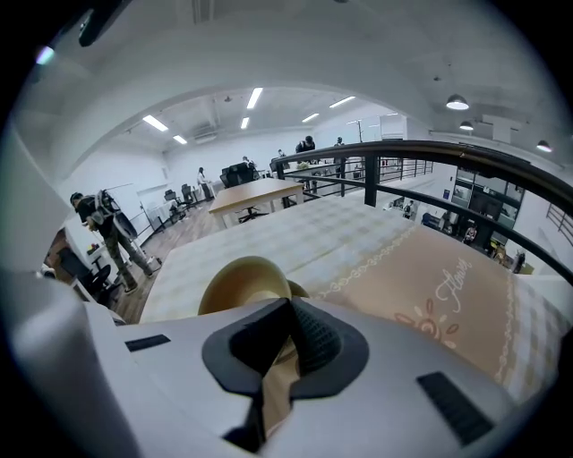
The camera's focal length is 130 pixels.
Query: Estimate the distance from the camera to the surface at x=407, y=284. Report lengths in centimeters. Leave out the unit.
Result: 19.0
Query: which one closer to camera, the surface at x=255, y=264 or the surface at x=223, y=158?
Result: surface at x=255, y=264
Query: In this image, is the surface at x=253, y=213 over 200 cm away from the camera? Yes or no?
Result: Yes.
